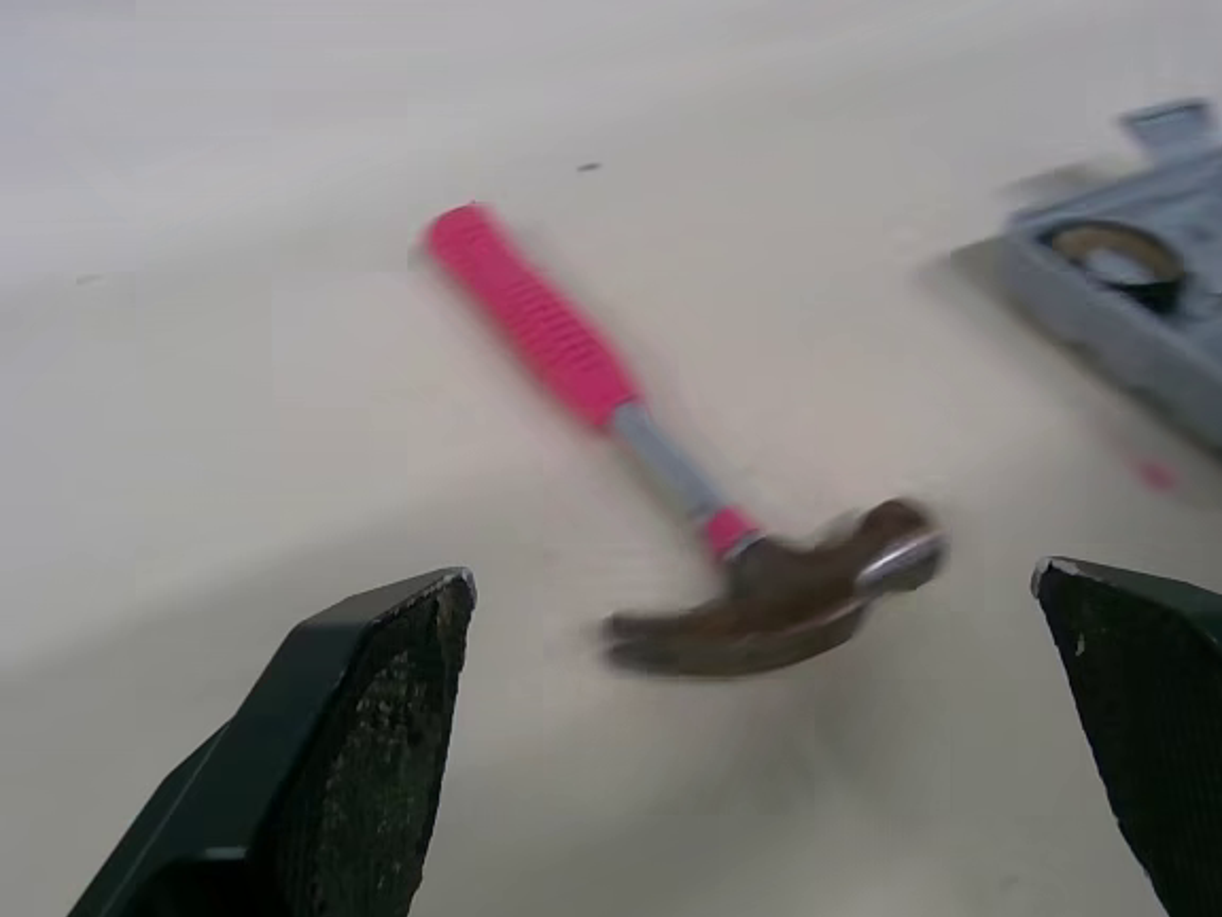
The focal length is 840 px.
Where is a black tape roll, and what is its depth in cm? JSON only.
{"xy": [1087, 243], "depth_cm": 24.1}
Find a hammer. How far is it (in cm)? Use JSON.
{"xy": [794, 599], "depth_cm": 15.7}
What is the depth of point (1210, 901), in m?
0.072
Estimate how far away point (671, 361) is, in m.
0.206
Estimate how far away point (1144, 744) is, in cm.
8.1
